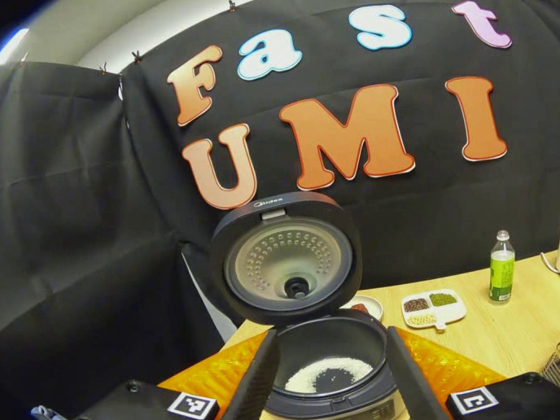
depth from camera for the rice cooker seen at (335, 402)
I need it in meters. approx. 0.228 m
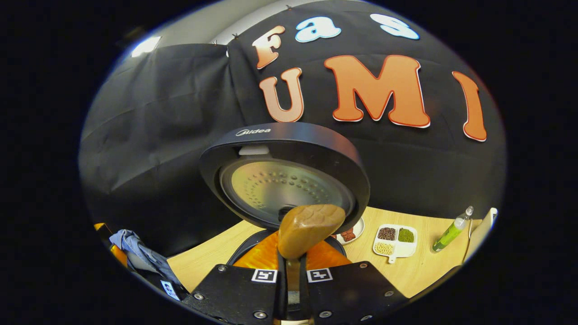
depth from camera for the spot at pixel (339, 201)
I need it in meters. approx. 0.167 m
